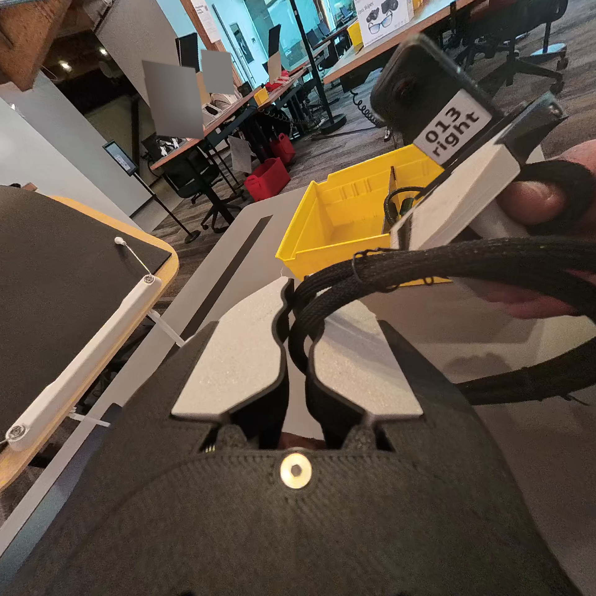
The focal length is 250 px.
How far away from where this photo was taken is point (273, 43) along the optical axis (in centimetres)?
276.4

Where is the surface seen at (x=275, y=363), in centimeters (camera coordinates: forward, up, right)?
(7.7, -2.0, -0.7)

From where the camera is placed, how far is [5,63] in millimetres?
4620

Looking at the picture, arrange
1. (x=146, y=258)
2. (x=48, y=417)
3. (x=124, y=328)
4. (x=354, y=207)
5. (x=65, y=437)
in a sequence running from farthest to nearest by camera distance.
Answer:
(x=65, y=437), (x=354, y=207), (x=146, y=258), (x=124, y=328), (x=48, y=417)

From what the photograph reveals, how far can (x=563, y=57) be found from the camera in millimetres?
1750

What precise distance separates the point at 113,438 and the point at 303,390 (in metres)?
0.28

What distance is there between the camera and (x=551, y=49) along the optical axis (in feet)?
6.42

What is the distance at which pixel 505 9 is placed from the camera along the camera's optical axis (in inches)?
57.78

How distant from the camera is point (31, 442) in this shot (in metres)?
0.24

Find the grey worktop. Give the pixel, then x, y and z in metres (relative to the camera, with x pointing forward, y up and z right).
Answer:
(247, 273), at (0.580, 0.057, -0.117)

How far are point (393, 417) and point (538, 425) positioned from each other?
23.4 cm

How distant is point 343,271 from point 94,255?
1.287ft

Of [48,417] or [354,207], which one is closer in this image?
[48,417]

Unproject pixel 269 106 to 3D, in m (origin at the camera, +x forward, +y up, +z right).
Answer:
(2.887, 2.213, -0.332)

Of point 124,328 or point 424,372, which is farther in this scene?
point 124,328

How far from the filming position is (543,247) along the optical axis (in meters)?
0.06

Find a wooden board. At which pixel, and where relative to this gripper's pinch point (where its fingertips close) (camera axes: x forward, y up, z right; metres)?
[167, 264], offset (0.226, 0.039, -0.192)

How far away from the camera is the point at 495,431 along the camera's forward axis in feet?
0.70

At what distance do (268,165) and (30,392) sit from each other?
10.136ft

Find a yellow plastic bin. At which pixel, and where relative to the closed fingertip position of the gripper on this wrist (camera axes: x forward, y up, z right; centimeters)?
(325, 225), offset (34.9, 13.1, 5.4)
